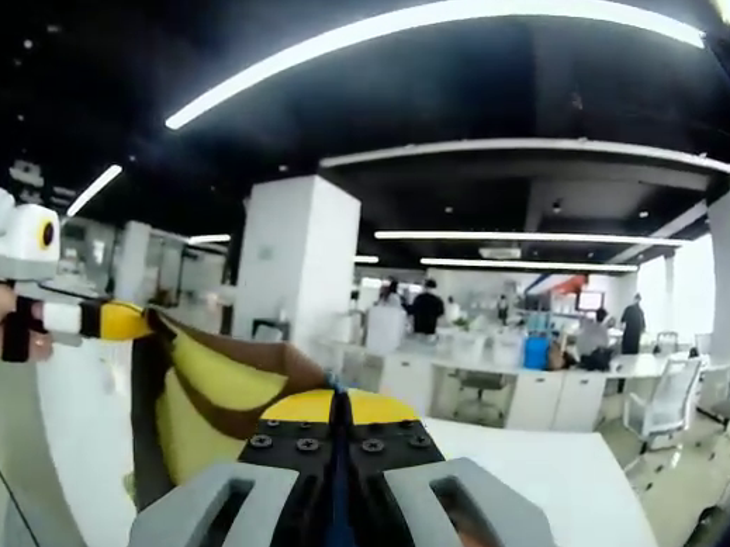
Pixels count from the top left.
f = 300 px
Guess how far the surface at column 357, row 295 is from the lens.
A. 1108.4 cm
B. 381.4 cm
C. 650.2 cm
C
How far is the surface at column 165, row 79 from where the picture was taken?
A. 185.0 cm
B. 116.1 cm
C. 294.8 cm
A
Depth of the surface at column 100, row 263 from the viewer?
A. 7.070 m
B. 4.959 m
B
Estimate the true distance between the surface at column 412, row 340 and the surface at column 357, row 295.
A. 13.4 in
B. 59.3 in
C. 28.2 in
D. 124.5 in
D
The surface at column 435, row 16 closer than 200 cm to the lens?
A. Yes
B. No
A
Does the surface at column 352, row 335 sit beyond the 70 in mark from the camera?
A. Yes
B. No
A
